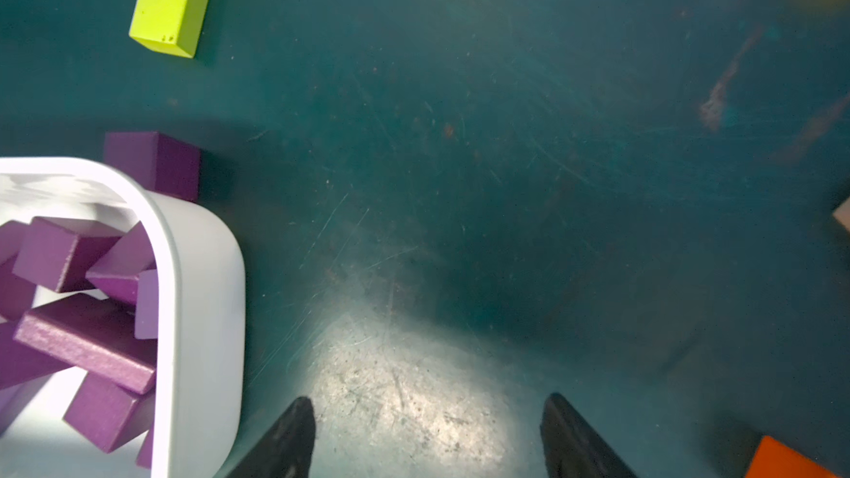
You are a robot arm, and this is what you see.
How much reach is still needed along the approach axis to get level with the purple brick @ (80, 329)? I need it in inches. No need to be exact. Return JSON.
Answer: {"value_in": 2}
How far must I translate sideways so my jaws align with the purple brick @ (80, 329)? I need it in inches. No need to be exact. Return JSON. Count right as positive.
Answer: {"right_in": -6}
